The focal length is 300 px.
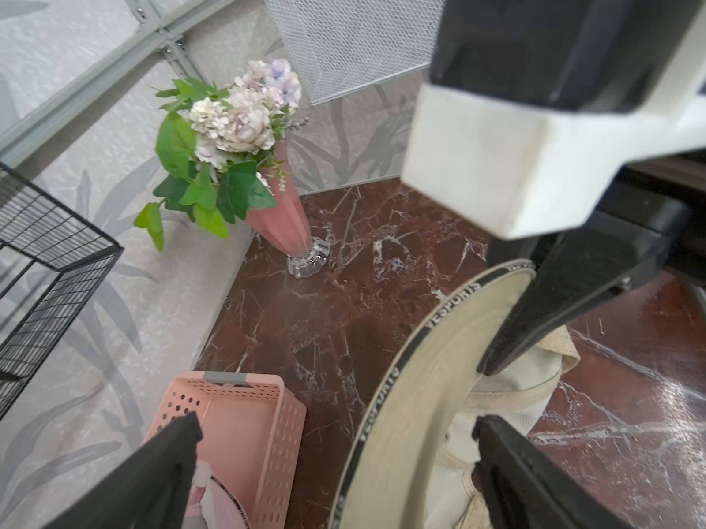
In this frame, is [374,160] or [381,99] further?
[374,160]

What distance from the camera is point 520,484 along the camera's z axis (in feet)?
0.246

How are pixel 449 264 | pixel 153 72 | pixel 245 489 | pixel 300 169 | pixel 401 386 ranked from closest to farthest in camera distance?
pixel 401 386, pixel 245 489, pixel 449 264, pixel 153 72, pixel 300 169

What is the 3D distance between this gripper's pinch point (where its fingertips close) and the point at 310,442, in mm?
352

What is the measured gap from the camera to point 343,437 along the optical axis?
1.271 ft

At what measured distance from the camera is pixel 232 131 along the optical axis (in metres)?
0.334

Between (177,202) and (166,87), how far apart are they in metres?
0.392

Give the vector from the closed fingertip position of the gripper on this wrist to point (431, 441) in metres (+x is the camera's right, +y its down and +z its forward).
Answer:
(0.035, 0.012, 0.018)

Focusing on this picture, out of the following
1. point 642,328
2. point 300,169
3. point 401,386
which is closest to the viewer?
point 401,386

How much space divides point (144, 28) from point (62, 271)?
1.422ft

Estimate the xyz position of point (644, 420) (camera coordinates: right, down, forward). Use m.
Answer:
(0.279, 0.140, 0.303)

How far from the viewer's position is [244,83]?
1.357ft

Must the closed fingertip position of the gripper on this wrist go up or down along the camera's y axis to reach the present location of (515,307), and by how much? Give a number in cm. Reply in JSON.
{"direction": "up", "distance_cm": 3.4}

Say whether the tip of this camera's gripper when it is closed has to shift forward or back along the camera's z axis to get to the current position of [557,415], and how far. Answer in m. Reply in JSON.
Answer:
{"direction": "forward", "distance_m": 0.231}

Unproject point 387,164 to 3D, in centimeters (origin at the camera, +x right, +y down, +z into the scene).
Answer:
(7.9, -22.2, 70.9)

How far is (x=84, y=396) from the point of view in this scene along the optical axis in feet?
1.381

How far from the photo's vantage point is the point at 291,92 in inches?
16.33

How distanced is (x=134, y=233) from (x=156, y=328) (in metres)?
0.165

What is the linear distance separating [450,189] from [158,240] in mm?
422

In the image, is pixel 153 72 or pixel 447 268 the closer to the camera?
pixel 447 268

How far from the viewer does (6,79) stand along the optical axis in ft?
1.196

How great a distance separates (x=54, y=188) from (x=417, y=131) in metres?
0.567

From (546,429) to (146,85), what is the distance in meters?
0.790

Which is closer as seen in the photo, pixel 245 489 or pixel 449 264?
pixel 245 489

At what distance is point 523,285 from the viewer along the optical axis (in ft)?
0.407

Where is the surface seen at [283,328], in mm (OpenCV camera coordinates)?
(-126, 106, 524)

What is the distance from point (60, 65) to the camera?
1.369 ft
